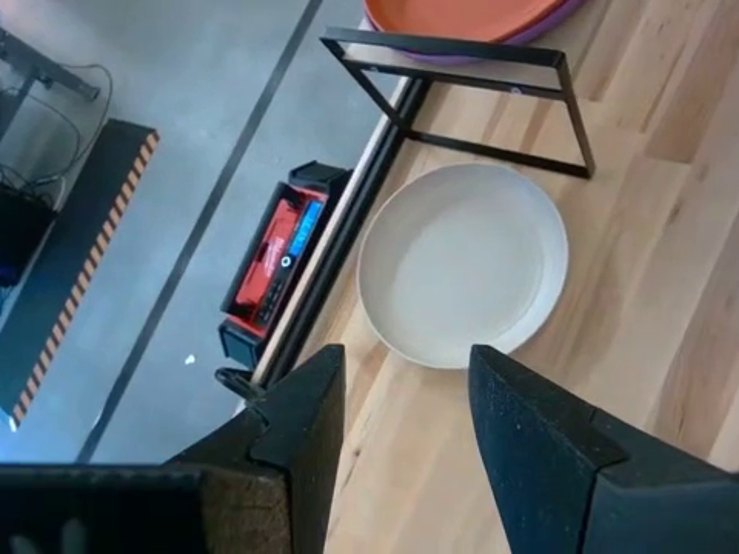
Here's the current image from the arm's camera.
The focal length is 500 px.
> What is the depth value of the spot at pixel (x=93, y=134)?
1: 2.65 m
2: 0.94 m
3: 1.57 m
1
> Next, the distance between the spot at pixel (x=370, y=379) and the spot at pixel (x=60, y=54).
1: 3.59 m
2: 1.64 m
1
> Say which is more distant from the camera: the spot at pixel (x=361, y=70) or the spot at pixel (x=60, y=54).
1: the spot at pixel (x=361, y=70)
2: the spot at pixel (x=60, y=54)
2
> camera to the spot at pixel (x=678, y=365) distance pls
1: 0.19 m
2: 0.09 m
3: 0.38 m
3
